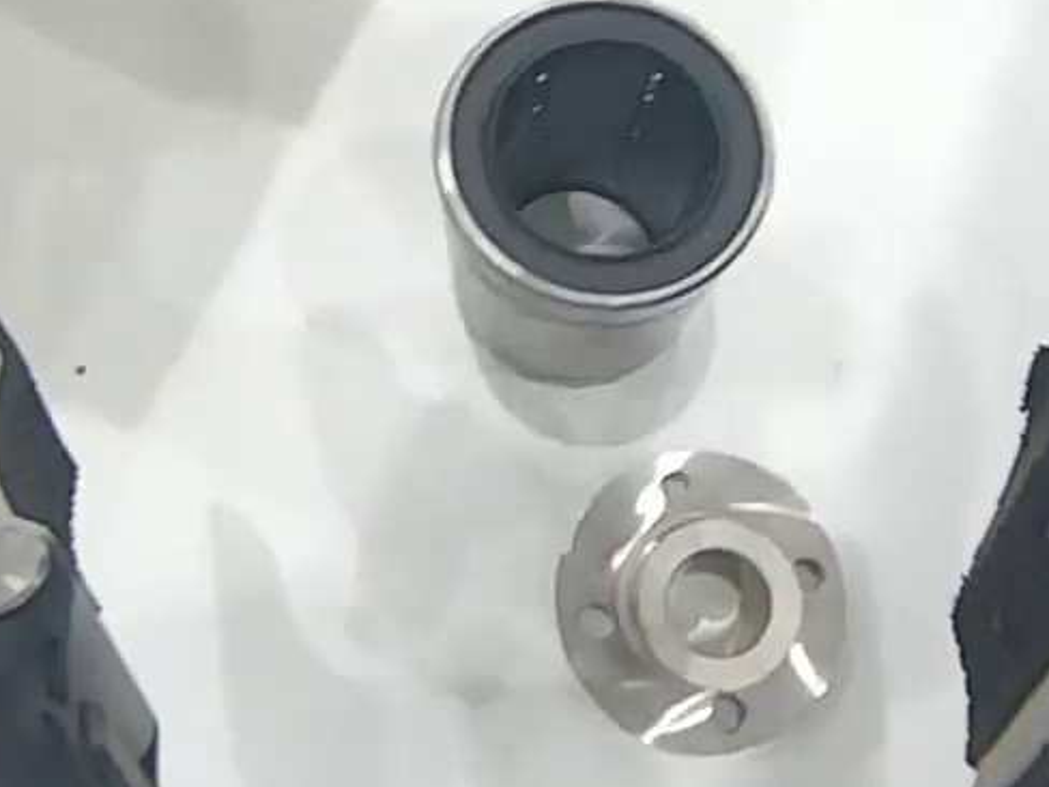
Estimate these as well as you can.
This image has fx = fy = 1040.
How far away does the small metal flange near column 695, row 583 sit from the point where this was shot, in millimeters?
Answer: 191 millimeters
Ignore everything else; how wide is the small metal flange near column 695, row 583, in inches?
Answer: 2.2 inches
